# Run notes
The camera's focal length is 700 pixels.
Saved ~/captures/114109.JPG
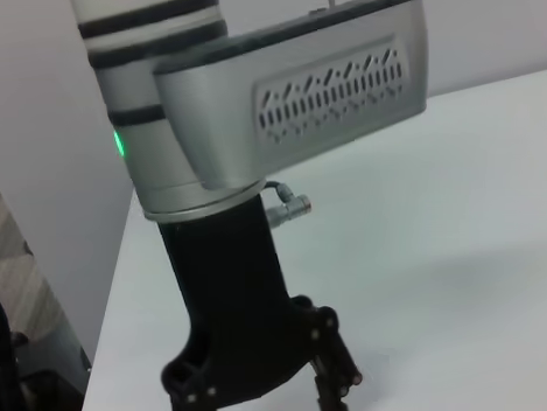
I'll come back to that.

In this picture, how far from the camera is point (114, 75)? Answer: ~0.276 m
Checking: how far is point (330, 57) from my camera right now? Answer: ~0.270 m
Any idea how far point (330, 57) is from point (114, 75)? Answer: ~0.083 m
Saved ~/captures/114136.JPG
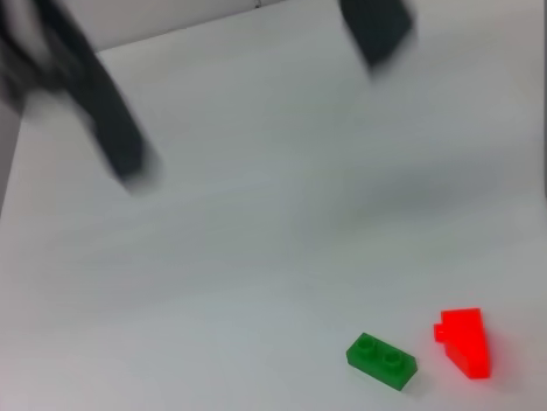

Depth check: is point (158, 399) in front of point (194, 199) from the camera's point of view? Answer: yes
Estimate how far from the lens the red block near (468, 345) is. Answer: ~0.325 m
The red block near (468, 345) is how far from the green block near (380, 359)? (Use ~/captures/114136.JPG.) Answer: ~0.041 m
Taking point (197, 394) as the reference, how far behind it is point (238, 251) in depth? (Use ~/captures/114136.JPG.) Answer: ~0.081 m
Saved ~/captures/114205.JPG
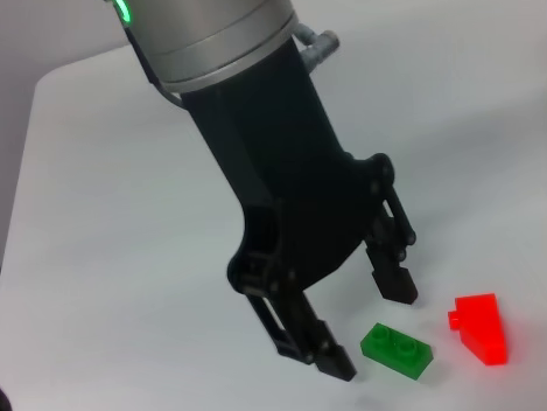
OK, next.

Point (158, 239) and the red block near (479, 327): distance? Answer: ~0.224 m
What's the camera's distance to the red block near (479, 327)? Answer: ~0.323 m
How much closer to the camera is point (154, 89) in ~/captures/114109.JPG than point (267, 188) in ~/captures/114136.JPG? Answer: 0.207 m
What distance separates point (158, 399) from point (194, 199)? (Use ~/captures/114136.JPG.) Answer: ~0.168 m
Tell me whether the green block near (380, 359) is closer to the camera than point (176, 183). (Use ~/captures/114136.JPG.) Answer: yes
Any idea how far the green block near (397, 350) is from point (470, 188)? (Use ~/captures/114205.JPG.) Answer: ~0.134 m
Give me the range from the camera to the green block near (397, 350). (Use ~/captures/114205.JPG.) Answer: ~0.331 m
